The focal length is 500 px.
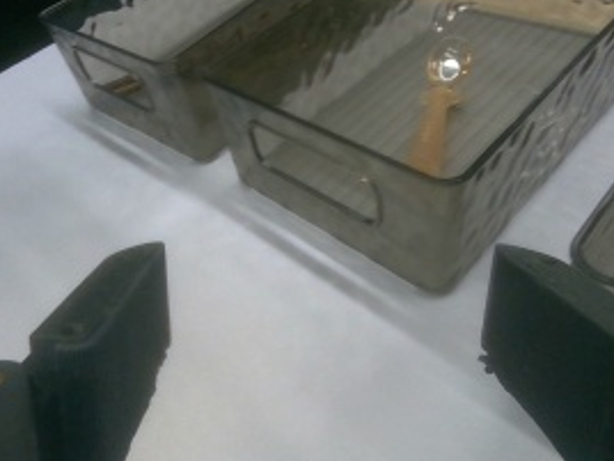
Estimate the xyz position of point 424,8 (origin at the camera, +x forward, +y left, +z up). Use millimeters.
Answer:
(387, -90, 169)

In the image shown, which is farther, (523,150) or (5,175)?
(5,175)

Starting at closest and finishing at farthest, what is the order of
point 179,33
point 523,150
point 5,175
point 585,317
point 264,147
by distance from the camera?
point 585,317 → point 523,150 → point 264,147 → point 5,175 → point 179,33

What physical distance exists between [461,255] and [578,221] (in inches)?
3.03

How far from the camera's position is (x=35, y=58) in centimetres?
47.5

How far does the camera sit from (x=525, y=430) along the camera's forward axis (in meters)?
0.195

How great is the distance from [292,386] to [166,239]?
0.122 m

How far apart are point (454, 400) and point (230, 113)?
175 mm

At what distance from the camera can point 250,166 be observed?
287 mm

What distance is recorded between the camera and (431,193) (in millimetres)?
189

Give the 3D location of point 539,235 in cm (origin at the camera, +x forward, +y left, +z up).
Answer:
(25.5, -11.6, -0.2)

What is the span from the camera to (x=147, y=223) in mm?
302

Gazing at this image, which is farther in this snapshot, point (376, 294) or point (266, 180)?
point (266, 180)

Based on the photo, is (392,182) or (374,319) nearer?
(392,182)

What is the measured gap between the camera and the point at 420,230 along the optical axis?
0.690ft

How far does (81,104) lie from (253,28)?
0.602 feet

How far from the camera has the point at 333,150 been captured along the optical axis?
0.215 metres

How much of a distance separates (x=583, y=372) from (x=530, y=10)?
0.382 m

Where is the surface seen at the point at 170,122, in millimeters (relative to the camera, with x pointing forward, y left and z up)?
(318, 88, 69)

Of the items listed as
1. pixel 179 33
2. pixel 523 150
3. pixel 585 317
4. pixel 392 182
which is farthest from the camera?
pixel 179 33

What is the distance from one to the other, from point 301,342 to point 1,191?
0.843 feet

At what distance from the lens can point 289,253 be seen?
271 millimetres

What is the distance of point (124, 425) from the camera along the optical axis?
0.072m
